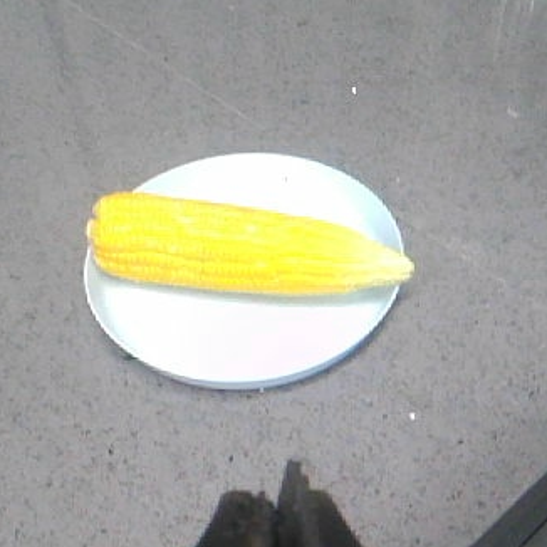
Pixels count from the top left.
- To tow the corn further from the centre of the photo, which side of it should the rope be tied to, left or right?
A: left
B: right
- A: left
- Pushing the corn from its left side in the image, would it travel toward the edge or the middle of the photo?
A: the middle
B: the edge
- A: the middle
